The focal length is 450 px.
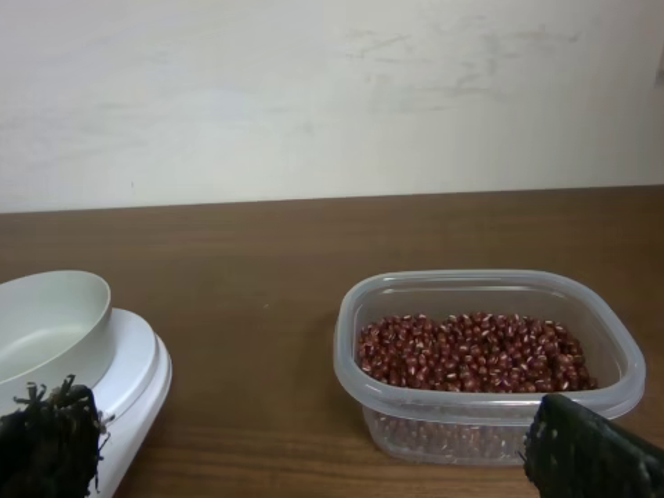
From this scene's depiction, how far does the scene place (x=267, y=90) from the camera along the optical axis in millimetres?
566

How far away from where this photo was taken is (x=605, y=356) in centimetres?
25.3

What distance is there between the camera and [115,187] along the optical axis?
2.117 ft

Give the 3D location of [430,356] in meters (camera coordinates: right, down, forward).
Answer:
(0.061, 0.066, 0.280)

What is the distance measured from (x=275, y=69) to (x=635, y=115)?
441mm

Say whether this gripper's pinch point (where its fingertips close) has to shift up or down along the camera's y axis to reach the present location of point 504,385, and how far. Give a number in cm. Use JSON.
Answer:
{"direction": "down", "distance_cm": 4.3}

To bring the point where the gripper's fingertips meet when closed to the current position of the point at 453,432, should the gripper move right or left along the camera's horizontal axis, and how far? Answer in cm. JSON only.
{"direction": "right", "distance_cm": 6.7}

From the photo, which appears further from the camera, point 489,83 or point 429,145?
point 429,145

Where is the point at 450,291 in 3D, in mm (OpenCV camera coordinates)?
(81, 29, 310)

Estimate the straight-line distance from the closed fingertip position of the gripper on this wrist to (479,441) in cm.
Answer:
18.1

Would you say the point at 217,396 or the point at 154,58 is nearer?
the point at 217,396

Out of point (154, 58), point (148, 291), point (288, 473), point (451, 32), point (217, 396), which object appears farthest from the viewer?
point (154, 58)

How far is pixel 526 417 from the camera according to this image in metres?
0.213

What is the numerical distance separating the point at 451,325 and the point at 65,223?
1.855 ft

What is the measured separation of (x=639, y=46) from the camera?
511 millimetres

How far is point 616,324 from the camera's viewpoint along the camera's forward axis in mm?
255

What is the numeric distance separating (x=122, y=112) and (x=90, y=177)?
116mm

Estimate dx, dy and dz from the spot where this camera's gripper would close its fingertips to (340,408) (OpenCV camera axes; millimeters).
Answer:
(9, 75, 213)

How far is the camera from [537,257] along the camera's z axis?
1.495 ft

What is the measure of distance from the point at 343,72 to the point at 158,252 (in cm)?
31.2

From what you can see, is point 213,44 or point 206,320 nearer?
point 206,320

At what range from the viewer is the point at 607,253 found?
1.489 ft

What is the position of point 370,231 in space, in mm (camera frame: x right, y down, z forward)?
(45, -20, 533)

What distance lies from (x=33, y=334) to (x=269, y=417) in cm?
18.8

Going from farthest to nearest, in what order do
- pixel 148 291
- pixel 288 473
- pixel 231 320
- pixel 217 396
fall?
1. pixel 148 291
2. pixel 231 320
3. pixel 217 396
4. pixel 288 473

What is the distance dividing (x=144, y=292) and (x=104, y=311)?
175mm

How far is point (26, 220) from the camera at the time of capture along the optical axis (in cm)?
64.4
